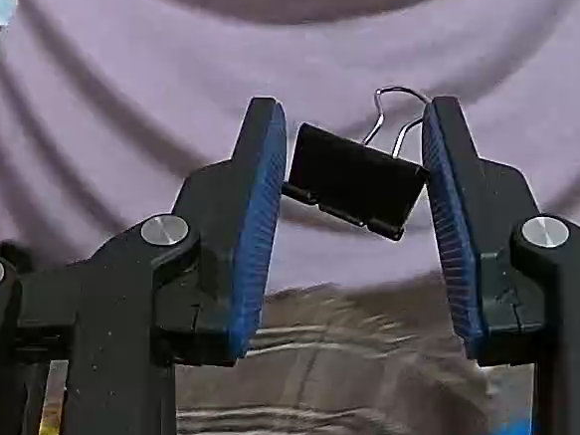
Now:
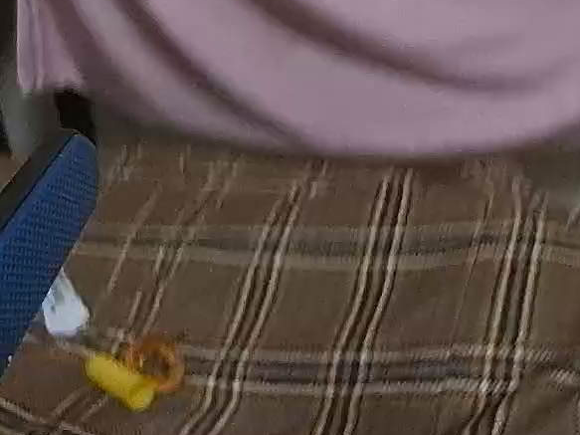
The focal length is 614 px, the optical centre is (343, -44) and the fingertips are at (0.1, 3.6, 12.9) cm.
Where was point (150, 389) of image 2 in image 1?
out of view
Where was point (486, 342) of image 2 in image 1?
[279, 405]
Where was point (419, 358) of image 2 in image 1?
[234, 415]
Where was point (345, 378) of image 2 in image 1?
[185, 428]
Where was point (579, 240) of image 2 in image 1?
[365, 339]
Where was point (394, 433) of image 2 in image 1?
out of view
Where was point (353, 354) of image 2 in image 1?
[192, 413]
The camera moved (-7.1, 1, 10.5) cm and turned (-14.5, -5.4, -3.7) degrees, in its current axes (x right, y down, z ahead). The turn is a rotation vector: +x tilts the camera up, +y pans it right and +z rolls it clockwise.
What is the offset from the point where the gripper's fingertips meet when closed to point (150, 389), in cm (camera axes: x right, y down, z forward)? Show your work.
Match in image 1: out of view, so can't triangulate
Depth ≈ 19.3 cm
Right of the camera ≈ -7.8 cm
Down from the camera ≈ 17.4 cm
Offset = (right, down, depth) - fingertips = (-7.8, 17.4, 19.3) - (0.1, 3.6, 12.9) = (-7.9, 13.8, 6.4) cm
Between the fingers? no
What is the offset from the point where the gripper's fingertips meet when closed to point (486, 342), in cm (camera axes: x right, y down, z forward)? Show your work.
Match in image 1: (279, 405)
Lens distortion: too large to triangulate
Depth ≈ 19.4 cm
Right of the camera ≈ 5.4 cm
Down from the camera ≈ 14.6 cm
Offset = (right, down, depth) - fingertips = (5.4, 14.6, 19.4) - (0.1, 3.6, 12.9) = (5.3, 11.0, 6.5) cm
Between the fingers? no
